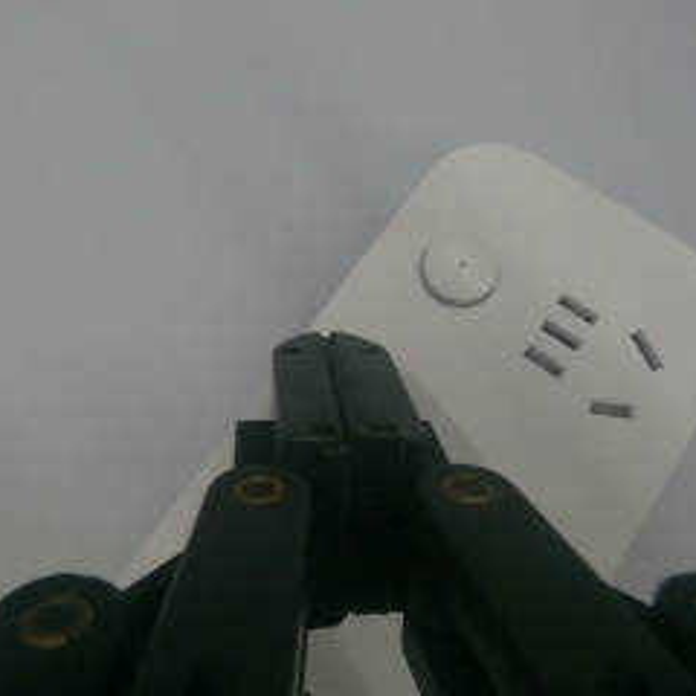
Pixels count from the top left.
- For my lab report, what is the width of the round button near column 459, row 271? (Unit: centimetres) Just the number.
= 1.4
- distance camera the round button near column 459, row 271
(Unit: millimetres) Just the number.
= 120
